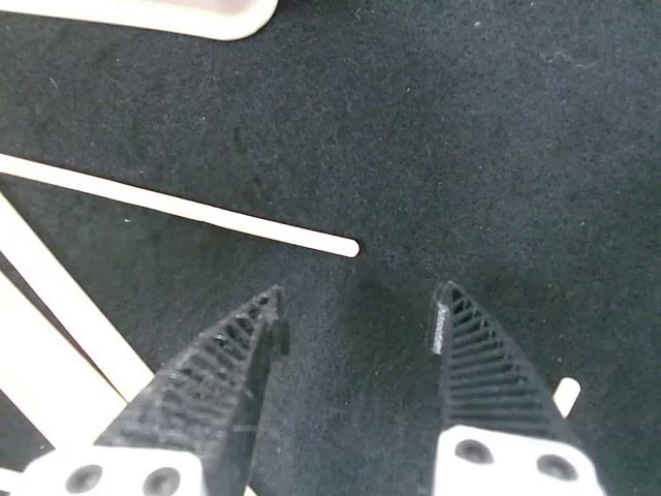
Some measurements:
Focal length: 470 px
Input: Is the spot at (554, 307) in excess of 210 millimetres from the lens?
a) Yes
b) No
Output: b)
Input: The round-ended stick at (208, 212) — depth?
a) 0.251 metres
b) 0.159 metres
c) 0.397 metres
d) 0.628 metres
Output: b)
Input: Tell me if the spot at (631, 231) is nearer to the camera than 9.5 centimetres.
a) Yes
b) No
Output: b)
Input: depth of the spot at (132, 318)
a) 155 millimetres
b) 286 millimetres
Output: a)
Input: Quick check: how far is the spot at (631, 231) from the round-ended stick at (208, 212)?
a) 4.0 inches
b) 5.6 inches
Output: b)
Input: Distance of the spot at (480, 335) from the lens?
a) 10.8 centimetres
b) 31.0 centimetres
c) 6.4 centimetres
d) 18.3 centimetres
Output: a)
